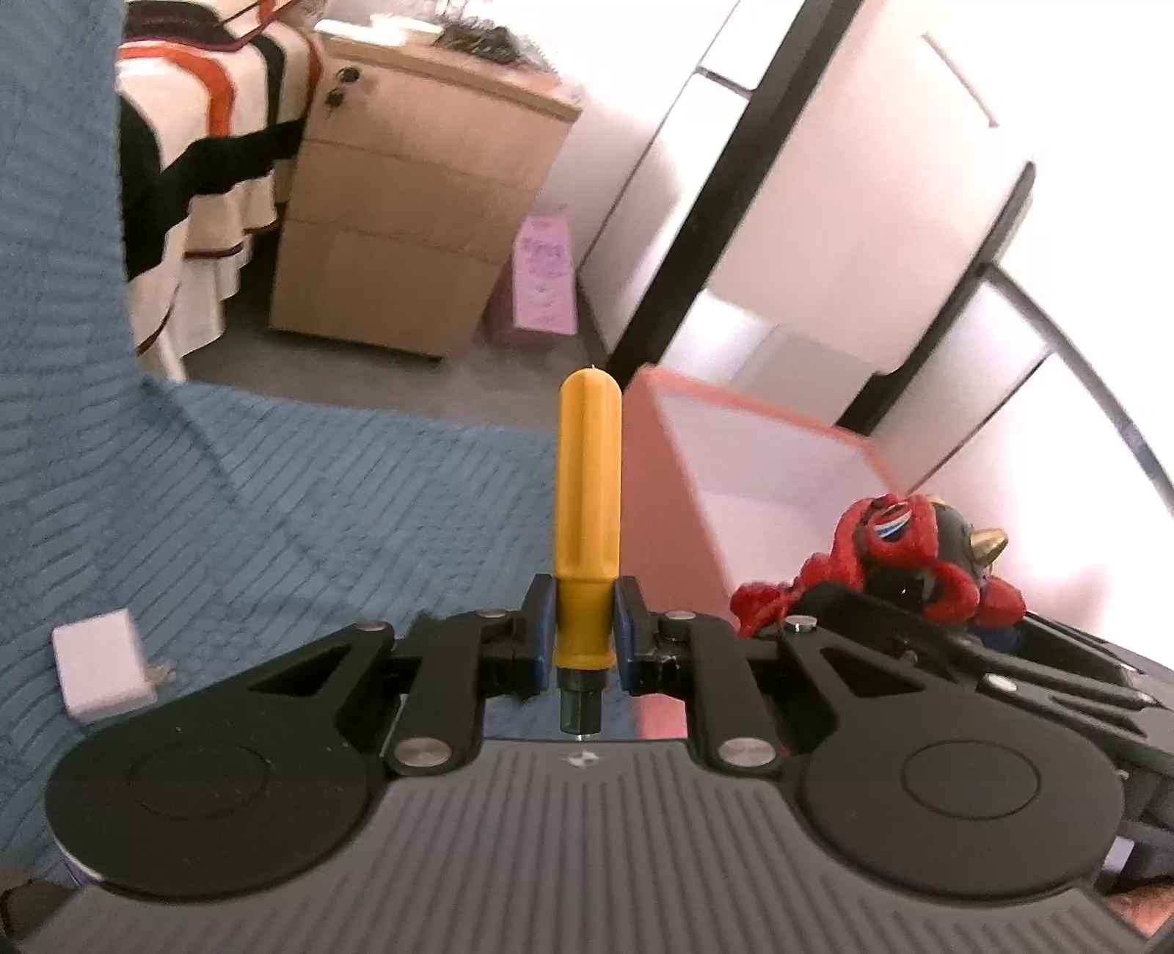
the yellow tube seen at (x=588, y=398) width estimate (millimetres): 19
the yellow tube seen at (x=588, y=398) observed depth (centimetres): 16.7
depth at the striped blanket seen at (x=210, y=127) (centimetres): 41.2
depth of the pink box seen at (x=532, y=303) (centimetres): 119.1
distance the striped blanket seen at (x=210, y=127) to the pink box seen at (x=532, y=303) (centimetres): 83.4
